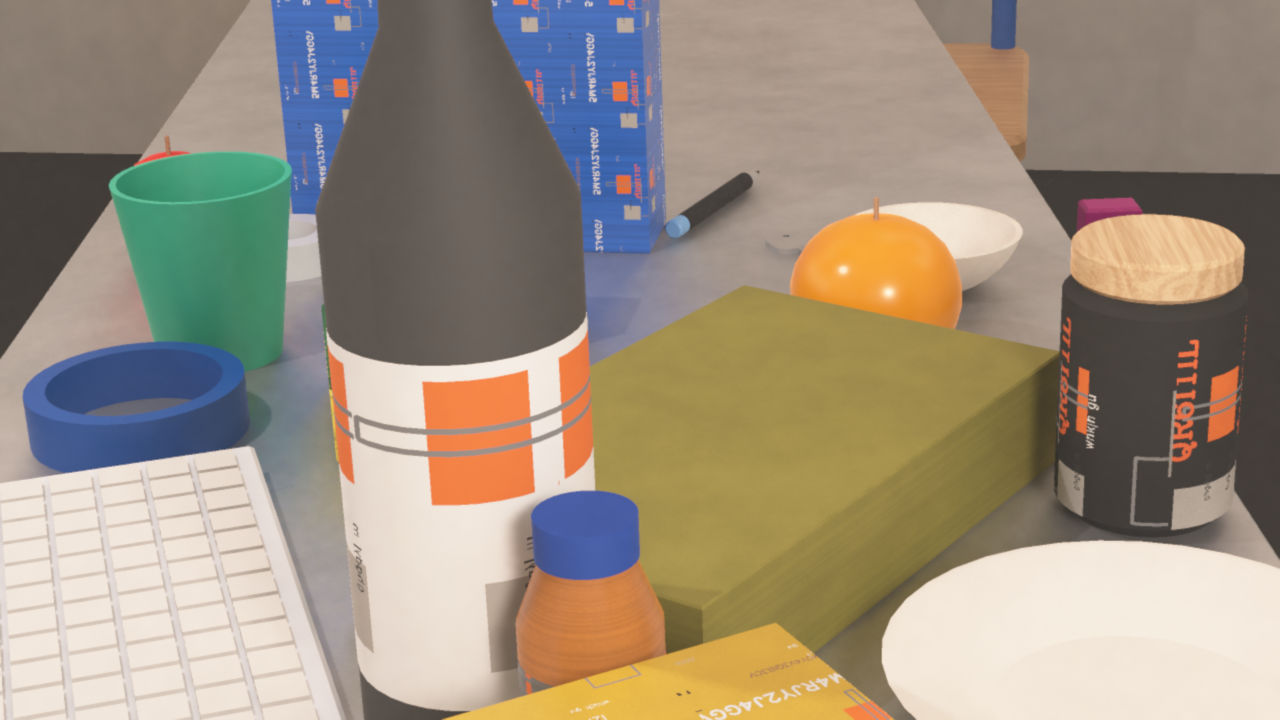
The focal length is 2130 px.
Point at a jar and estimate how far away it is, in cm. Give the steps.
Location: (1150, 374)
Edge pixels: (1059, 370), (1241, 380)
Apparent size = √((1241 - 1059)² + (380 - 370)²) = 182 px
Actual size ≈ 6.6 cm
Depth = focal length × actual size / apparent size = 2130 × 6.6 / 182 = 77.2 cm
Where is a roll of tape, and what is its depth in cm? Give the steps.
Location: (131, 382)
Edge pixels: (26, 419), (245, 386)
Apparent size = √((245 - 26)² + (419 - 386)²) = 221 px
Actual size ≈ 9.2 cm
Depth = focal length × actual size / apparent size = 2130 × 9.2 / 221 = 88.7 cm
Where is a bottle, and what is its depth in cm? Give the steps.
Location: (585, 593)
Edge pixels: (552, 497), (597, 674)
Apparent size = √((597 - 552)² + (674 - 497)²) = 183 px
Actual size ≈ 5.1 cm
Depth = focal length × actual size / apparent size = 2130 × 5.1 / 183 = 59.4 cm
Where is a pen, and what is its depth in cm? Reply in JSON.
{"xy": [710, 204], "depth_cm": 117.9}
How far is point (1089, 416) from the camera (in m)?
0.793
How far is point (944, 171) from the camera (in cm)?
124.9
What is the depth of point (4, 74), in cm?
383.3
